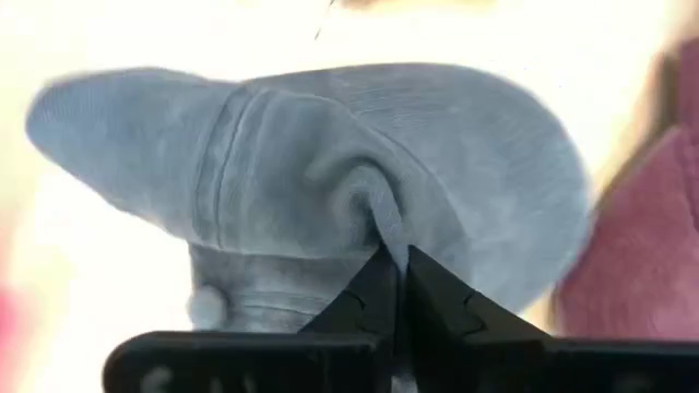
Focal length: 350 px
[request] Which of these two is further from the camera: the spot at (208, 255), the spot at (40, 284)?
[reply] the spot at (40, 284)
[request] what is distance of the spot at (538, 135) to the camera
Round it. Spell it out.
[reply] five inches
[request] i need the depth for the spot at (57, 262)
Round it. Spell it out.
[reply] six inches
